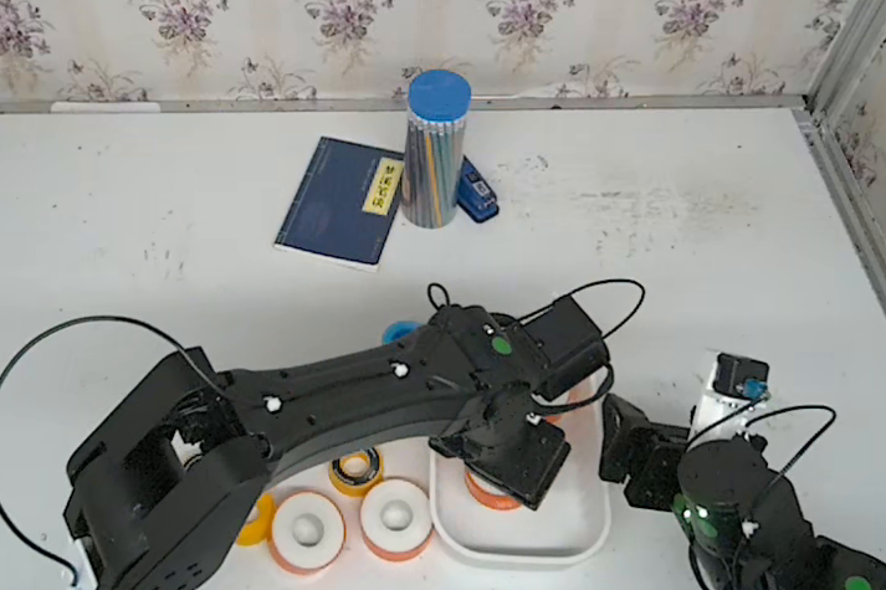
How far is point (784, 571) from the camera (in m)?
0.604
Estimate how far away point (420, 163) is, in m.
1.025
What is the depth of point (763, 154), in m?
1.190
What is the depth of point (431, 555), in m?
0.850
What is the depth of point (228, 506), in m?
0.471
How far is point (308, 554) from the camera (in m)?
0.832
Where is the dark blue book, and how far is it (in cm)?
(343, 209), 111.2 cm
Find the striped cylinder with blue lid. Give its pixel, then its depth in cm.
(435, 153), 100.3 cm
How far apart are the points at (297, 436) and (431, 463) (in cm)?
36.5
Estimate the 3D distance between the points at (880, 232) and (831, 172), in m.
0.097
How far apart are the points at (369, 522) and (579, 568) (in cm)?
19.9
